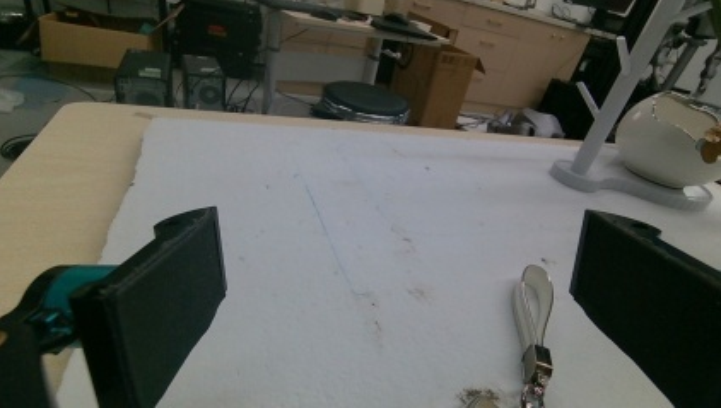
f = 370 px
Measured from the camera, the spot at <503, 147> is 52.2 centimetres away.
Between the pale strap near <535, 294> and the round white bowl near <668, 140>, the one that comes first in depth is the pale strap.
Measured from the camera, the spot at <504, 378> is 19.6 centimetres away.
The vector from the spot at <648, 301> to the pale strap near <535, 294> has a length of 18.2 centimetres.
